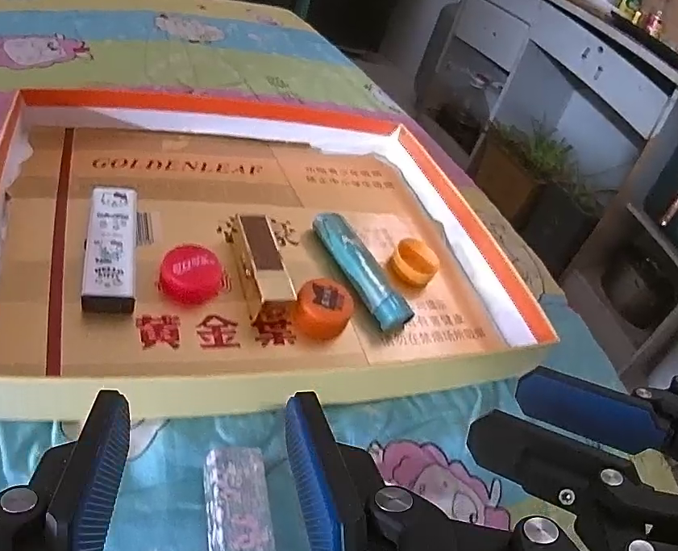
[request] Need depth of the spot at pixel 6,179 from the camera. No need to be exact. Tell me briefly.
[reply] Along the camera's viewing axis, the spot at pixel 6,179 is 23 cm out.
[request] What is the depth value of the spot at pixel 427,66? No need to be exact. Tell me briefly.
[reply] Seen from the camera, the spot at pixel 427,66 lies at a depth of 194 cm.
[request] How far into the scene is the spot at pixel 43,75, counting from the camera? No need to be exact. Tell me briefly.
[reply] The spot at pixel 43,75 lies at roughly 35 cm from the camera.
